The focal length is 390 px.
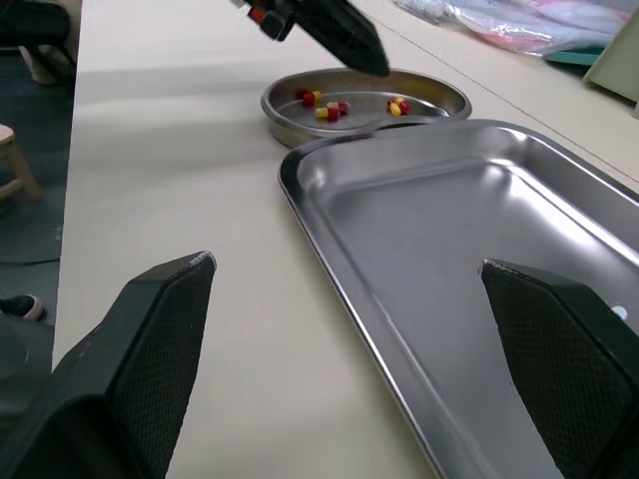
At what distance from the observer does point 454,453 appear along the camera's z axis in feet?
0.409

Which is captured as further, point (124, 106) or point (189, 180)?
point (124, 106)

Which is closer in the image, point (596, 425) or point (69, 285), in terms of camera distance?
point (596, 425)

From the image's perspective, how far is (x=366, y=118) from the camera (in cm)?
33.9

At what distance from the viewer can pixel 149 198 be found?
0.240 m

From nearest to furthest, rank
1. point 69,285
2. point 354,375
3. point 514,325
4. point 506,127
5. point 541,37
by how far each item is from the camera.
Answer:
point 514,325 → point 354,375 → point 69,285 → point 506,127 → point 541,37

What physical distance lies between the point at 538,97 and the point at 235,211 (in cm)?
36.6

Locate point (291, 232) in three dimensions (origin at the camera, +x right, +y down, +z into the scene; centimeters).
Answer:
(-1.5, -0.6, 22.3)

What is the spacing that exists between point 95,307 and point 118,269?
0.024 m

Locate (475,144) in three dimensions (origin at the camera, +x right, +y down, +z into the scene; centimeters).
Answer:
(12.1, -7.6, 29.4)

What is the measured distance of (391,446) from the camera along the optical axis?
0.140 metres

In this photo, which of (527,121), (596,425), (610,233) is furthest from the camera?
(527,121)

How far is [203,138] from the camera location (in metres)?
0.296

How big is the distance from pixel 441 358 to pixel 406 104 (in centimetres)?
25.2

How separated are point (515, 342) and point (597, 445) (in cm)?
2.7

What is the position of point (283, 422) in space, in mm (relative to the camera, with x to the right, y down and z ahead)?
(-13, 67, 144)

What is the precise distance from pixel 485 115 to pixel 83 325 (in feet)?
1.189

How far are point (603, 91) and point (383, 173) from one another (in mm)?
356

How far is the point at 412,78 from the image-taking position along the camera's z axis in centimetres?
36.7

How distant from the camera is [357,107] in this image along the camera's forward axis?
0.352 metres

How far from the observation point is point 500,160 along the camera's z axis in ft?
0.969

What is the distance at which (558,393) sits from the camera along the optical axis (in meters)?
0.070

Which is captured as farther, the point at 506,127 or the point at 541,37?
the point at 541,37
